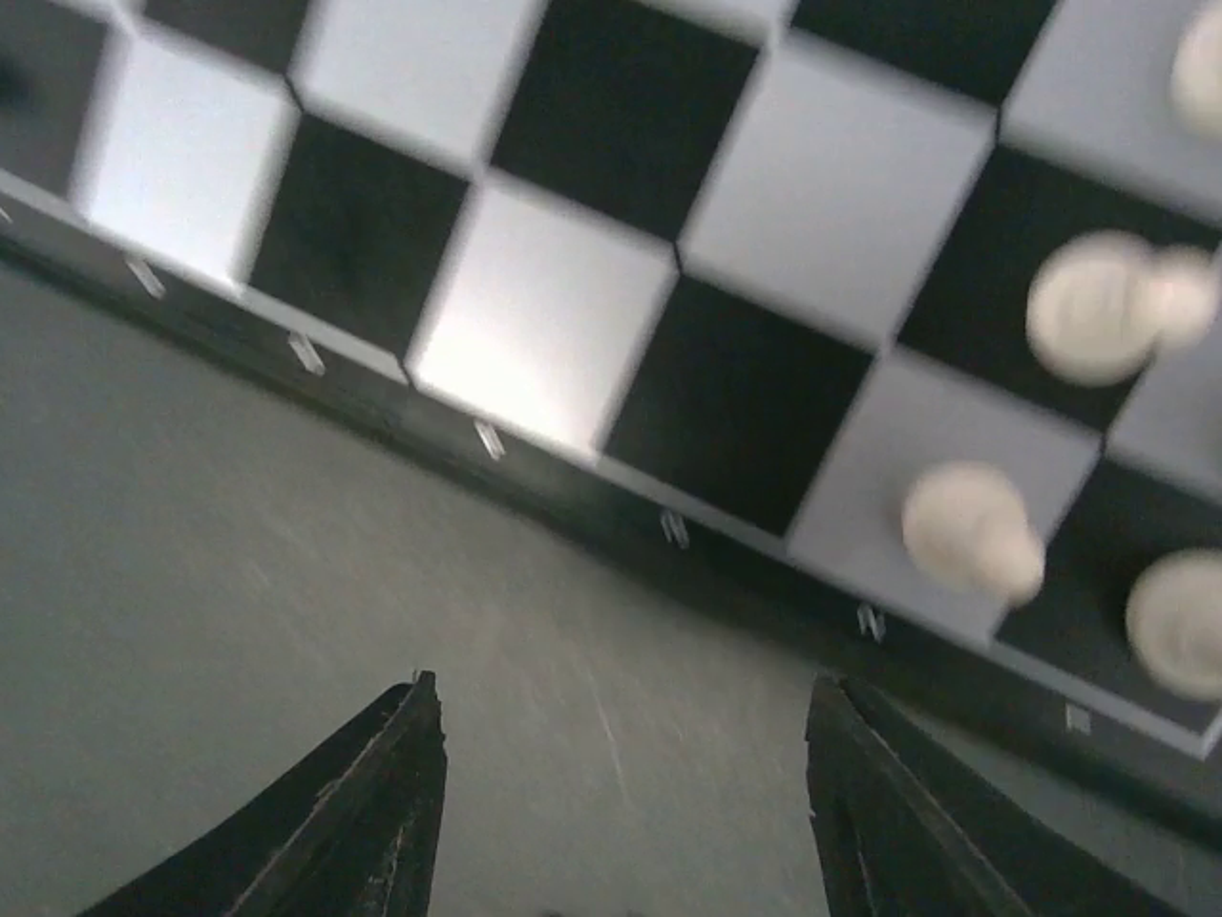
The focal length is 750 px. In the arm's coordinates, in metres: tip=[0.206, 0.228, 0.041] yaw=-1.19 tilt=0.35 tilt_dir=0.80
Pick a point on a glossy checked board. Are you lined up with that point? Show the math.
Glossy checked board: pixel (711, 249)
Where the gripper would land: (652, 625)
Error right in the picture ≈ 0.010 m
Error up in the picture ≈ 0.062 m
Picture right, in the arm's axes = (cos(yaw), sin(yaw)) = (cos(-1.19), sin(-1.19)) = (0.372, -0.928)
Picture up, in the arm's axes = (-sin(yaw), cos(yaw)) = (0.928, 0.372)
Move = error right · picture right + error up · picture up = 0.010 · (0.372, -0.928) + 0.062 · (0.928, 0.372) = (0.061, 0.014) m
New position = tip + move = (0.206, 0.228) + (0.061, 0.014) = (0.267, 0.242) m
Length of the move = √(0.061² + 0.014²) = 0.063 m
Lined up (within 0.02 m)? 0.063 ≥ 0.02, so no
